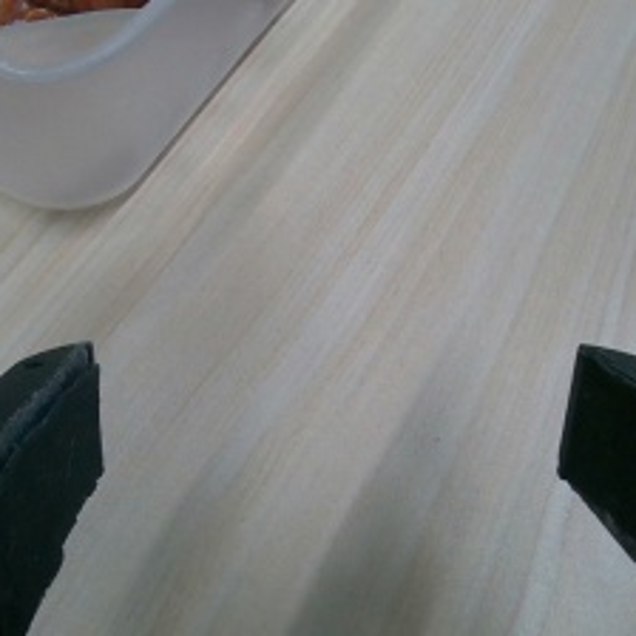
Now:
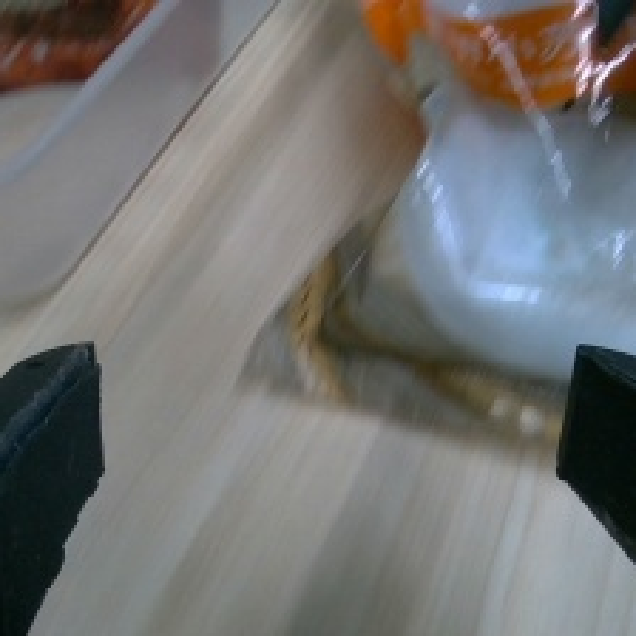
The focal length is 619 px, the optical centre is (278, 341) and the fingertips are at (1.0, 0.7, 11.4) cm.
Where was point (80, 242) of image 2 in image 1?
[150, 154]
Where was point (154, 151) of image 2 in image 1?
[223, 73]
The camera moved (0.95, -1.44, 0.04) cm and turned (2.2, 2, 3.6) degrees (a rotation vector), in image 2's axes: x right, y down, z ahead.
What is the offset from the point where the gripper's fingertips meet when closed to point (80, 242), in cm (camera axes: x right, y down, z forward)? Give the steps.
In image 1: (150, 154)
Lens distortion: small
Corrected for the turn = (150, 154) rotated by (-2.2, -2, -3.6) degrees = (118, 187)
Disparity in y = 187 - 242 = -55 px
Pixels from centre = 187 - 341 = -154 px
Depth = (focal length × move down - pixels from centre × move ahead) / disparity = (619 × (-1.44) - (-154) × 0.04) / (-55) = (-891.36 - (-6.16)) / (-55) = -885.2 / (-55) = 16.1 cm
Right of the camera = (x - centre x) × depth / focal length = (80 - 278) × 16.1 / 619 = -5.1 cm
Down from the camera = (y - centre y) × depth / focal length = (242 - 341) × 16.1 / 619 = -2.6 cm
From the fingertips = (right, down, depth) - fingertips = (-5.1, -2.6, 16.1) - (1.0, 0.7, 11.4) = (-6.1, -3.3, 4.7) cm
Between the fingers? no
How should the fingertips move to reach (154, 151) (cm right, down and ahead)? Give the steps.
In image 1: (223, 73)
Lens distortion: small
Corrected for the turn = (223, 73) rotated by (-2.2, -2, -3.6) degrees = (186, 104)
Disparity in y = 104 - 151 = -47 px
Pixels from centre = 104 - 341 = -237 px
Depth = (focal length × move down - pixels from centre × move ahead) / disparity = (619 × (-1.44) - (-237) × 0.04) / (-47) = (-891.36 - (-9.48)) / (-47) = -881.88 / (-47) = 18.8 cm
Right of the camera = (x - centre x) × depth / focal length = (154 - 278) × 18.8 / 619 = -3.8 cm
Down from the camera = (y - centre y) × depth / focal length = (151 - 341) × 18.8 / 619 = -5.8 cm
From the fingertips = (right, down, depth) - fingertips = (-3.8, -5.8, 18.8) - (1.0, 0.7, 11.4) = (-4.8, -6.5, 7.4) cm
Between the fingers? no
